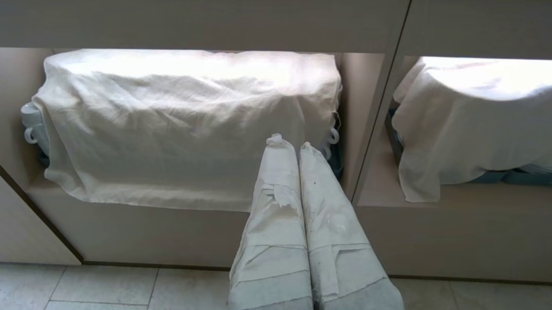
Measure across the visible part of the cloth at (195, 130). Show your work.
Physical span ≈ 67.3 cm
Opposite edges: (45, 128), (328, 132)
Span in pixels = √((328 − 45)² + (132 − 128)²) = 283 px
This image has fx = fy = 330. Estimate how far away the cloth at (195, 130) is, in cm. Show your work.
Depth = focal length × physical span ÷ span in pixels = 330 × 67.3 ÷ 283 = 78.5 cm
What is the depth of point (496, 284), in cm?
106.9
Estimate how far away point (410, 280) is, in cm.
108.4
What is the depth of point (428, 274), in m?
1.046
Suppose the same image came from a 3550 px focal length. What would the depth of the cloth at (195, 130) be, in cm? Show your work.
Depth = focal length × physical span ÷ span in pixels = 3550 × 67.3 ÷ 283 = 844.2 cm
